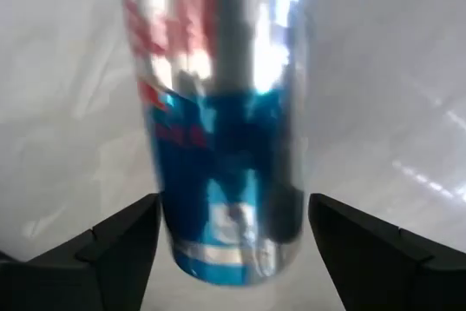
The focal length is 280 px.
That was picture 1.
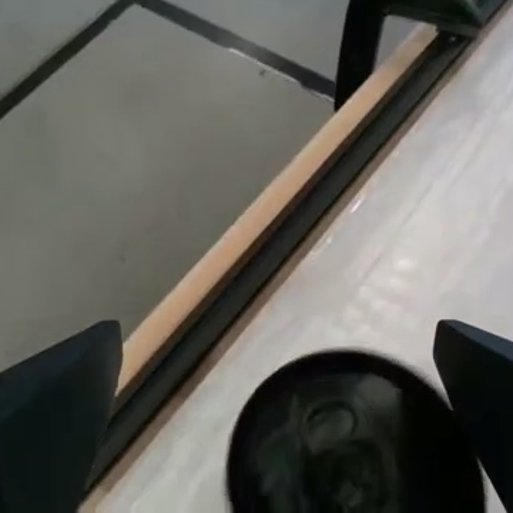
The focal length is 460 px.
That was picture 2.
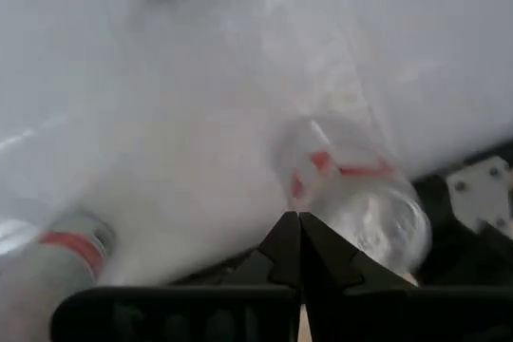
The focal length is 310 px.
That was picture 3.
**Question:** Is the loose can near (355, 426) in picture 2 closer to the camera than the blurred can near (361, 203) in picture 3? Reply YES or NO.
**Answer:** YES.

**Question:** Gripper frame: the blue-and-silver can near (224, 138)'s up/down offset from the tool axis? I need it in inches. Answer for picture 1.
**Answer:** up by 1.2

